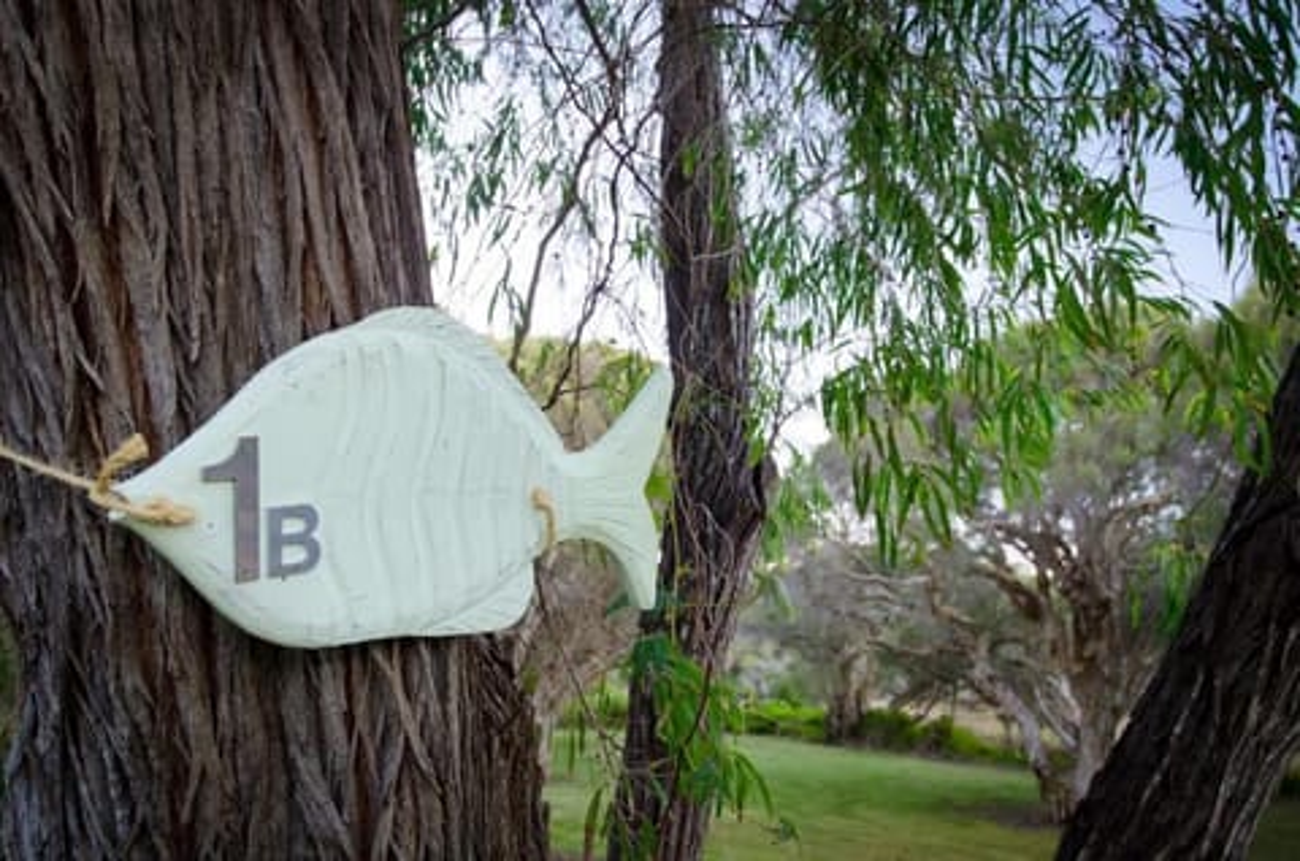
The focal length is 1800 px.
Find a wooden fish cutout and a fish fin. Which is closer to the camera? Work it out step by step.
Wooden fish cutout: at (394, 488), depth ≈ 135.9 cm
Fish fin: at (621, 488), depth ≈ 151.7 cm
Depths: 135.9 < 151.7
Closer: wooden fish cutout
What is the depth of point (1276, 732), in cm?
189.5
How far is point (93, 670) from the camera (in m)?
1.332
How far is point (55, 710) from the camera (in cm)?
134.1
